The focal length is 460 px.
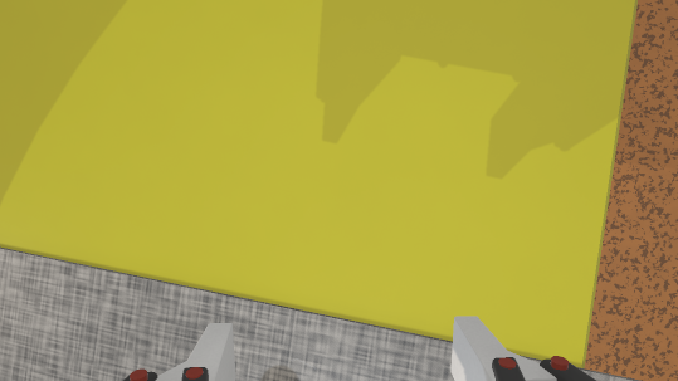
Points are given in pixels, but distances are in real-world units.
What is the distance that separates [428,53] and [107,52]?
0.193 metres

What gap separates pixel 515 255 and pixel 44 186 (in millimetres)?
284

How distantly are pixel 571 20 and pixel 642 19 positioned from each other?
3.346 feet

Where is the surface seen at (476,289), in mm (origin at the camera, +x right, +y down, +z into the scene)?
(71, 52, 239)

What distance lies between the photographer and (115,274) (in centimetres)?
27.4

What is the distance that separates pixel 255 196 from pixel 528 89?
156 millimetres

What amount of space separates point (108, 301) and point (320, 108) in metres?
0.173

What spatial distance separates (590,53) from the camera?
22.9 cm

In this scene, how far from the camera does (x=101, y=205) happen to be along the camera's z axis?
27.9 cm

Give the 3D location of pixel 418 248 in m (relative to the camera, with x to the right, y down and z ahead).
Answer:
(0.042, 0.031, 0.244)

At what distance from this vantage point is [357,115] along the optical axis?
250 mm

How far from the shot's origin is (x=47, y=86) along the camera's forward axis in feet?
0.935

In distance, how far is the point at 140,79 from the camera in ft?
0.897

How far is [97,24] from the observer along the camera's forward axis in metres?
0.278

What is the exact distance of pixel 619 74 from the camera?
0.743 ft

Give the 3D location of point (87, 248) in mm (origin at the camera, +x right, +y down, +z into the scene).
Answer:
(-156, 36, 281)

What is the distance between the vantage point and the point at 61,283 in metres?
0.281

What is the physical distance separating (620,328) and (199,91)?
3.666ft
